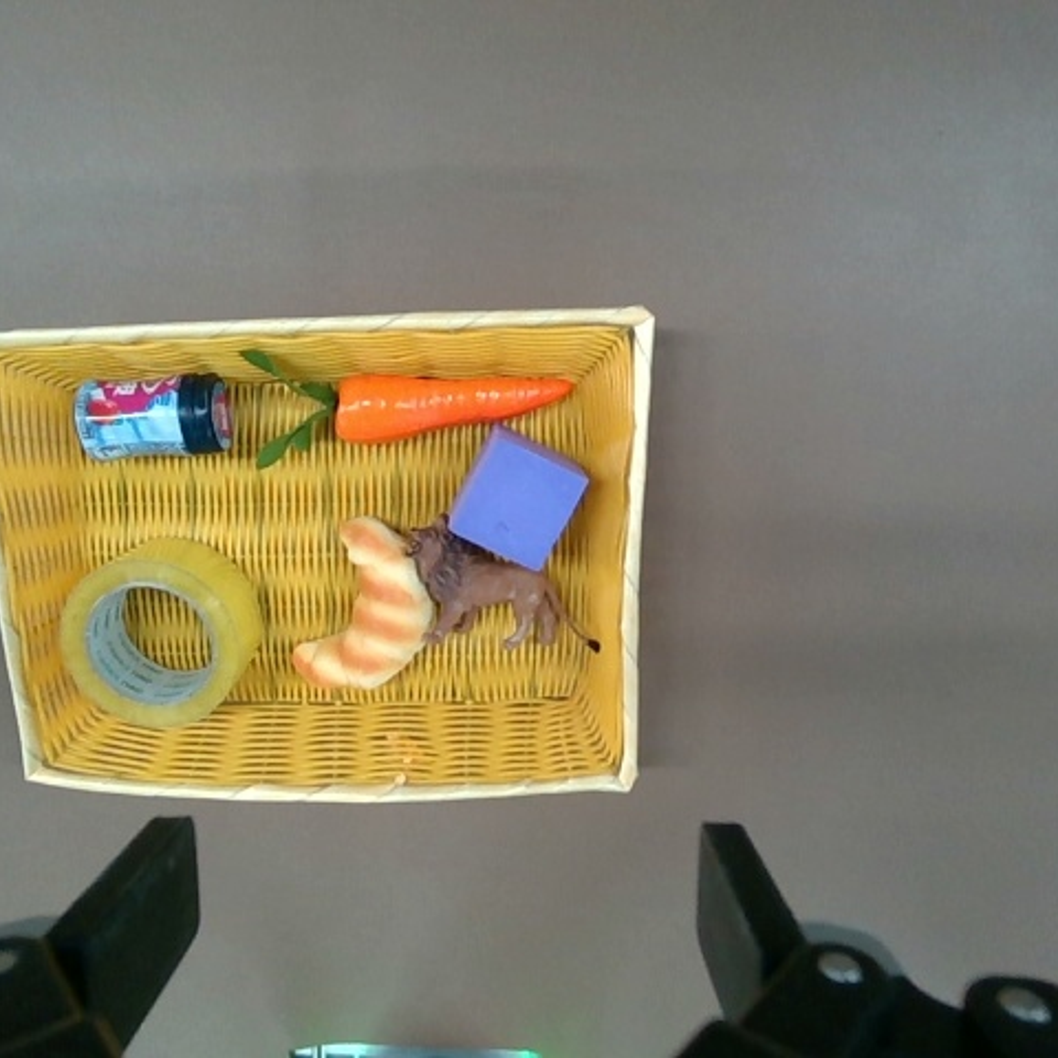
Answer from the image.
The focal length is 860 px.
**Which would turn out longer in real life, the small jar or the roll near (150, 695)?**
the roll

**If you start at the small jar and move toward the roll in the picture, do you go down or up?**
down

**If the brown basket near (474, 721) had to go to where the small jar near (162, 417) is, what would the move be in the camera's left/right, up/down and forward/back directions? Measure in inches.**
left: 6.9 inches, then up: 7.6 inches, then back: 3.3 inches

